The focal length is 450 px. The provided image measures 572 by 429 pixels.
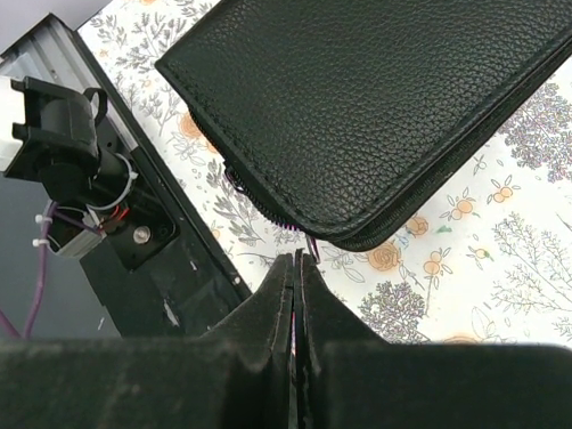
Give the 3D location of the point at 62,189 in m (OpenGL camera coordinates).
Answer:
(-0.207, 0.023, -0.417)

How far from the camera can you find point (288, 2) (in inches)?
6.24

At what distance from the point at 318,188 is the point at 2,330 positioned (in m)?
0.50

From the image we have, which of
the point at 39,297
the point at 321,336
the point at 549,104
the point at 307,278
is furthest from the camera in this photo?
the point at 39,297

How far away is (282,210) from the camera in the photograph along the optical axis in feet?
0.47

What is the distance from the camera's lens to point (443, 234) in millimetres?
382

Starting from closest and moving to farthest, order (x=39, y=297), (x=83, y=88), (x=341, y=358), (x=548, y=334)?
(x=341, y=358)
(x=548, y=334)
(x=39, y=297)
(x=83, y=88)

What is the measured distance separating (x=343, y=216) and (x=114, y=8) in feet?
1.97

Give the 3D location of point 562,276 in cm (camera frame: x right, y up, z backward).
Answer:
(21.8, -4.9, -34.4)

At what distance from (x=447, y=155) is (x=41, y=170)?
1.173ft

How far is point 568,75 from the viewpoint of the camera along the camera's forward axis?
1.280 ft

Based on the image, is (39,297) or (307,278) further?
(39,297)

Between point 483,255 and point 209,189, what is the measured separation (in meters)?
0.27

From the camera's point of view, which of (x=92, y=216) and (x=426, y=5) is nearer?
(x=426, y=5)

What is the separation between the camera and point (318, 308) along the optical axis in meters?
0.10

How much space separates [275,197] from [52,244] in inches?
17.79

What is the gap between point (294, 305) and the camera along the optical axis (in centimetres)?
10.0

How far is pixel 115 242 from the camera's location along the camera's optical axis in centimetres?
48.1

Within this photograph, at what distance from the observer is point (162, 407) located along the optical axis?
0.104 ft

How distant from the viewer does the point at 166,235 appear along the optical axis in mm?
464

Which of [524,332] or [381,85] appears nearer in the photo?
[381,85]

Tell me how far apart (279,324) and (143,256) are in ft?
1.33

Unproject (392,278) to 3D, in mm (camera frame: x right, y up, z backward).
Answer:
(92, -55, -385)
